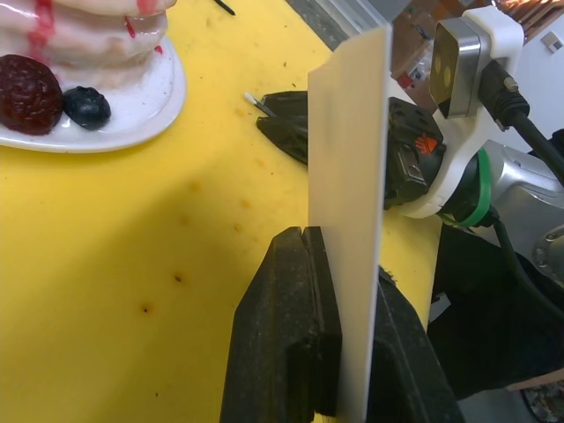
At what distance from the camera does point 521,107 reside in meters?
0.138

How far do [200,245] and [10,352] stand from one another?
62 millimetres

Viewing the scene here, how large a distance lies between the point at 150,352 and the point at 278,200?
9.5cm

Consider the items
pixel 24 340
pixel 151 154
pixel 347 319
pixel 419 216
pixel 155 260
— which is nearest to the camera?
pixel 347 319

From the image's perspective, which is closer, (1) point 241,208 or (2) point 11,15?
(2) point 11,15

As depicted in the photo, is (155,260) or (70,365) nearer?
(70,365)

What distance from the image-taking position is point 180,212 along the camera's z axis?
0.131m

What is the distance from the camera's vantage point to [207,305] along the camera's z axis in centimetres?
11.6

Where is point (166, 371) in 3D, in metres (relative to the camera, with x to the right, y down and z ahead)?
(-0.033, 0.046, 0.097)

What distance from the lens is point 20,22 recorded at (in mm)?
93

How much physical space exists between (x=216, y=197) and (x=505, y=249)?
0.179 meters

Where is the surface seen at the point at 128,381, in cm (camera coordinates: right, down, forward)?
(-4.1, 4.5, 9.0)

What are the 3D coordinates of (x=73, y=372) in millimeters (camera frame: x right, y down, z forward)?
(-52, 40, 84)

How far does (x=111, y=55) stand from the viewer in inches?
4.48

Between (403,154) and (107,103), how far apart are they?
0.144 metres

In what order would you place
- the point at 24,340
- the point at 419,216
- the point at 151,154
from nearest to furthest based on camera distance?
1. the point at 24,340
2. the point at 151,154
3. the point at 419,216

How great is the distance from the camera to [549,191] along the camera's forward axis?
208 mm

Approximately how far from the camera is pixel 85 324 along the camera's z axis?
9.1 centimetres

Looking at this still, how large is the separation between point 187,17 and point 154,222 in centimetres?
15.9

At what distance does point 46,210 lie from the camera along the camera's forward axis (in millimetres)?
101

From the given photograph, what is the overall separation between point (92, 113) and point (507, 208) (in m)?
0.229

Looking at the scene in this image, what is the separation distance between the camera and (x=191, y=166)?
0.149m
